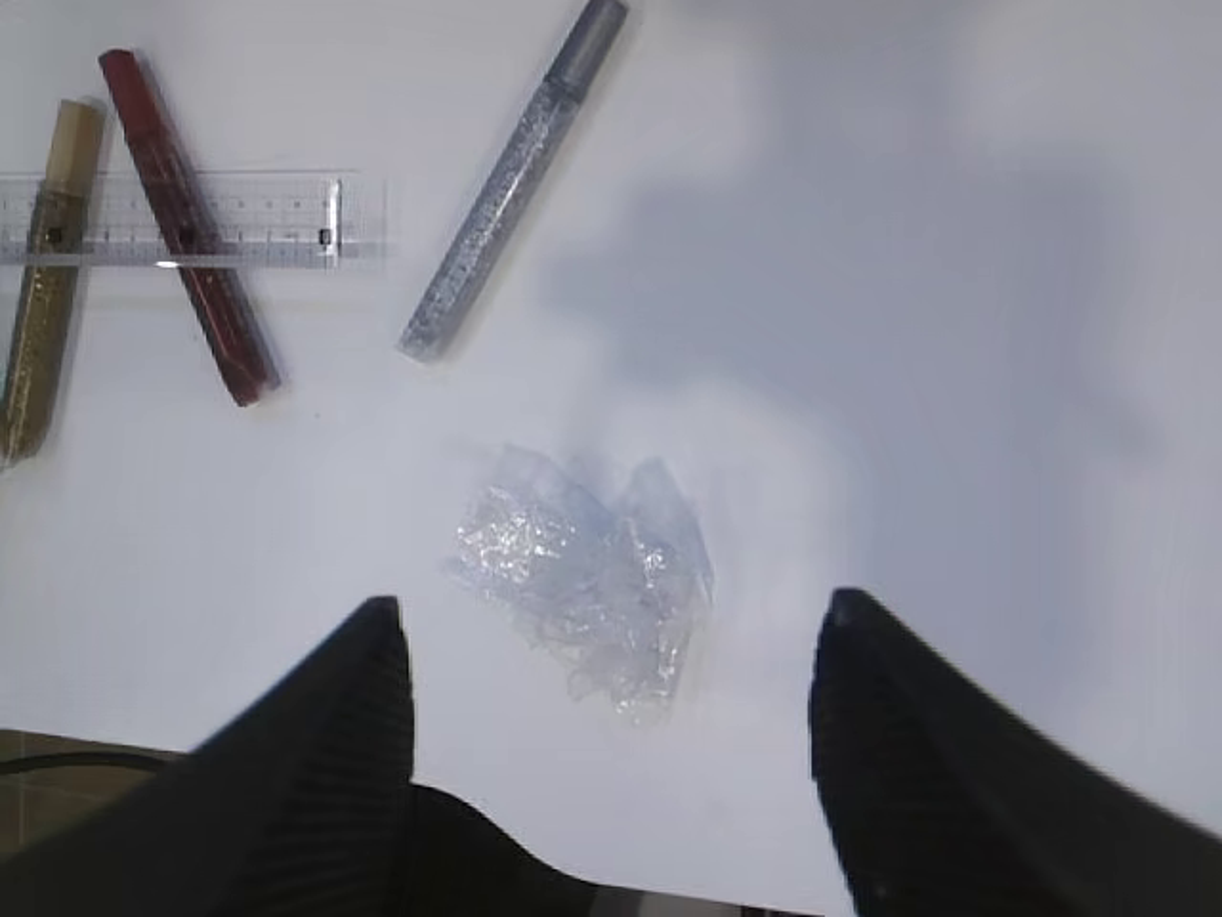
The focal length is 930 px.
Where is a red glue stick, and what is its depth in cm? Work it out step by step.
Location: (189, 220)
Endpoints: (113, 50), (259, 395)
Apparent size = sqrt((259 - 113)^2 + (395 - 50)^2) = 375 px
Physical size: about 12.8 cm
Depth = focal length * physical size / apparent size = 930 * 12.8 / 375 = 31.7 cm
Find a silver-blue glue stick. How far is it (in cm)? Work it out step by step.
Location: (510, 178)
Endpoints: (493, 166), (534, 189)
Apparent size = sqrt((534 - 493)^2 + (189 - 166)^2) = 47 px
Physical size: about 1.5 cm
Depth = focal length * physical size / apparent size = 930 * 1.5 / 47 = 29.7 cm
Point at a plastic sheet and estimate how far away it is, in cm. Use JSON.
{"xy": [590, 566], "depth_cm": 30.4}
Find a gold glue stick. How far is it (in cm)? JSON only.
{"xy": [44, 277], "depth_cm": 32.6}
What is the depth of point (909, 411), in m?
0.28
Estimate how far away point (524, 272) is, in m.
0.31
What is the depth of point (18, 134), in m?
0.34
